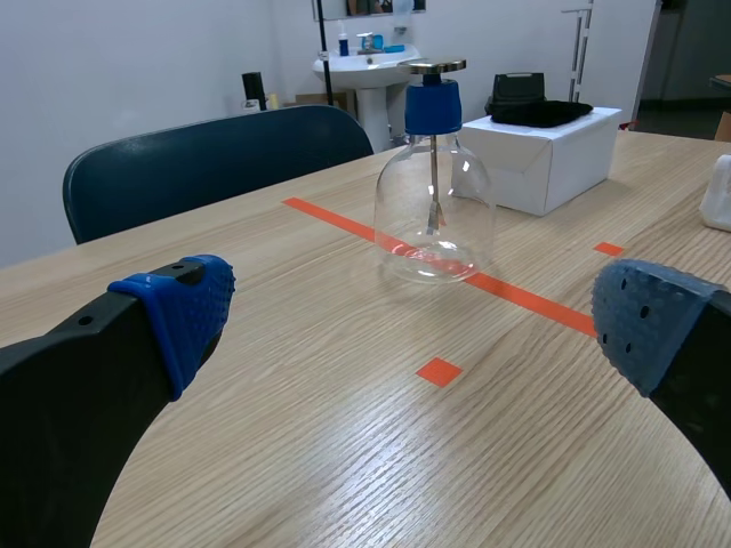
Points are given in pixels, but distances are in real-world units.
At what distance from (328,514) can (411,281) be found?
7.76 inches

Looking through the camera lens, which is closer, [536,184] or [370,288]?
[370,288]

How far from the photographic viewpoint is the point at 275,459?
213 mm

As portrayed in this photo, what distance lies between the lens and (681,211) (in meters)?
0.436

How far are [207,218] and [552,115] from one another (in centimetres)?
38.1

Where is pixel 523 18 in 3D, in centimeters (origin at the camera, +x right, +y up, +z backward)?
(78.2, 133.6, -225.2)

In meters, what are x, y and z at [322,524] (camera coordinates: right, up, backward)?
(-0.019, -0.100, -0.184)

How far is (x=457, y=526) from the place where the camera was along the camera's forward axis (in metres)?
0.179

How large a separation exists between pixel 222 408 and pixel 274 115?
0.494 metres

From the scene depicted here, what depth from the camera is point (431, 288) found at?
341mm

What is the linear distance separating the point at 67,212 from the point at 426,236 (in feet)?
1.295

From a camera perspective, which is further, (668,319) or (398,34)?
(398,34)

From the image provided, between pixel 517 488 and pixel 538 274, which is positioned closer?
pixel 517 488

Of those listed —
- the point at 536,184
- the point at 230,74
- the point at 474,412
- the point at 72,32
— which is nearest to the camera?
the point at 474,412

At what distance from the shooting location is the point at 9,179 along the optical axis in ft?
3.614

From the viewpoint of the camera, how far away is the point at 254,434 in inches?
8.95

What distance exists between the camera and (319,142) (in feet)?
2.163

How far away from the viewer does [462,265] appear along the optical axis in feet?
1.106

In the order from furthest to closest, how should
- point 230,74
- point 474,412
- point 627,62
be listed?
point 627,62
point 230,74
point 474,412

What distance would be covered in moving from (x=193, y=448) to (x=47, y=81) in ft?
4.027

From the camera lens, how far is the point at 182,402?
250 millimetres

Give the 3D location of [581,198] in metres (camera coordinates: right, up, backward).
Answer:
(0.229, 0.091, -0.482)

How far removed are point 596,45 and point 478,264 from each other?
2501 millimetres
